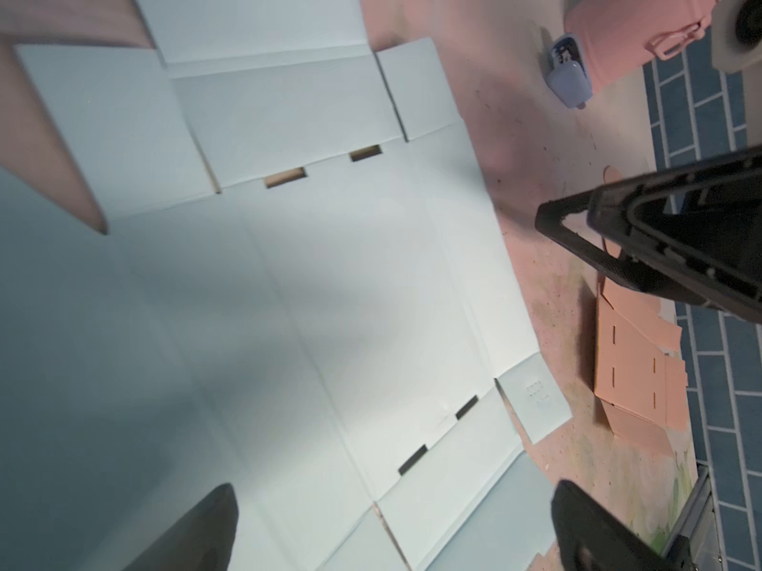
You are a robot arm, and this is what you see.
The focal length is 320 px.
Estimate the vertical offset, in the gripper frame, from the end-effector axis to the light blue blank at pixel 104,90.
up by 10.2 centimeters
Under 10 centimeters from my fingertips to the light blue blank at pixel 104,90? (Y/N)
N
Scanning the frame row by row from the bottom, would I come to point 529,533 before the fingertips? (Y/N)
Y
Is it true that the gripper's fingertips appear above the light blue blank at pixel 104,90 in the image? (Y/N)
N
